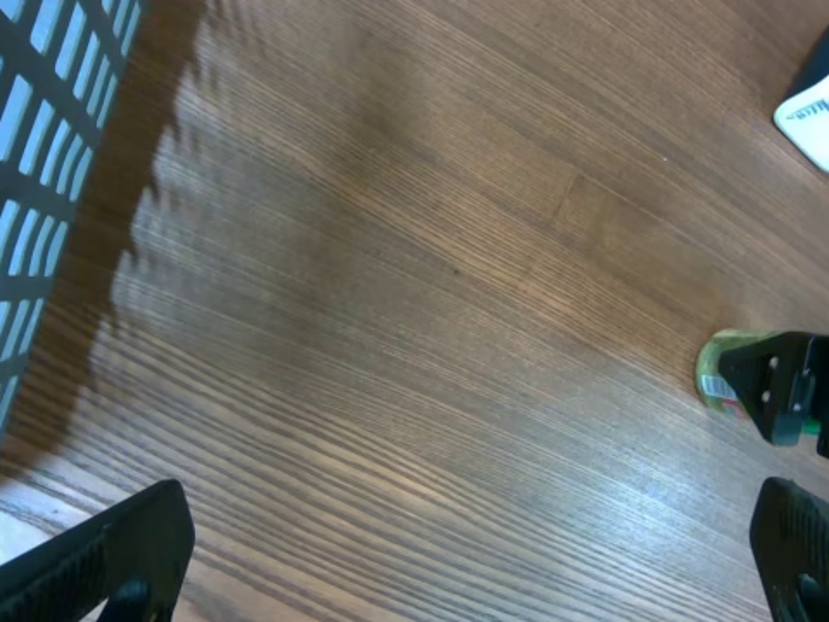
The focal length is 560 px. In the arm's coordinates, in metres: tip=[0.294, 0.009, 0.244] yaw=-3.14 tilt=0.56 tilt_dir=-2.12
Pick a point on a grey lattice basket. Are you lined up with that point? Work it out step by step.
Grey lattice basket: pixel (21, 57)
Going straight down, the gripper lands at: (338, 371)
Offset right in the picture ≈ -0.108 m
Offset up in the picture ≈ 0.110 m
Picture right, in the arm's axes = (cos(yaw), sin(yaw)) = (cos(-3.14), sin(-3.14)) = (-1.000, -0.002)
Picture up, in the arm's axes = (-sin(yaw), cos(yaw)) = (0.002, -1.000)
Move = offset right × picture right + offset up × picture up = -0.108 × (-1.000, -0.002) + 0.110 × (0.002, -1.000) = (0.108, -0.110) m
Target = tip + move = (0.294, 0.009) + (0.108, -0.110) = (0.402, -0.101) m
Length of the move = √(0.108² + (-0.110)²) = 0.154 m
Lined up (within 0.02 m)? 0.154 ≥ 0.02, so no
